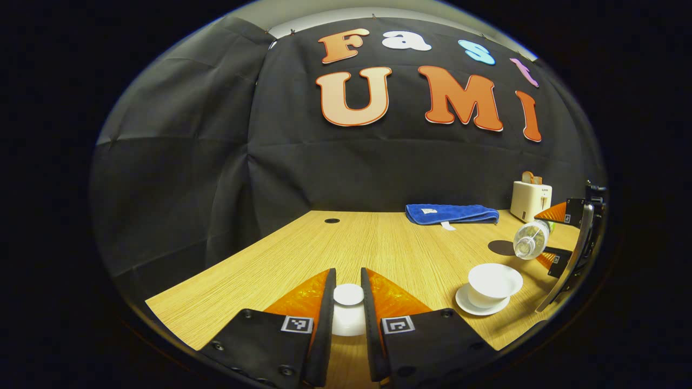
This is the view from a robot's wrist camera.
Depth ordering question: the white teacup lid at (348, 296) in front of the wooden table at (378, 243) relative to the camera? (Y/N) Answer: Y
what depth is the point at (218, 102) at
[centimetres] Answer: 39.8
How far away from the viewer does the point at (376, 140) sit (centimetres)? Answer: 61.2
Camera distance of the folded blue towel at (451, 213) (centimetres)? Answer: 53.6
Checking: how far is the point at (225, 162) from my camera right now (centimetres)? Answer: 50.0
Ranking the point at (267, 286) and the point at (483, 219) by distance from the camera, which comes out farther? Answer: point at (483, 219)
